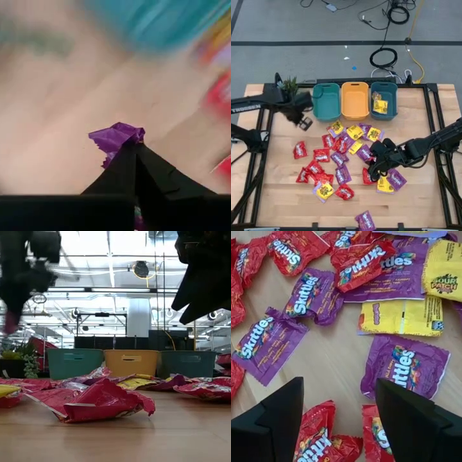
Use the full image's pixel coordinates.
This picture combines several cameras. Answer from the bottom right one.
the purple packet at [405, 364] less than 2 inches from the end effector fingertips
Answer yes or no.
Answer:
No
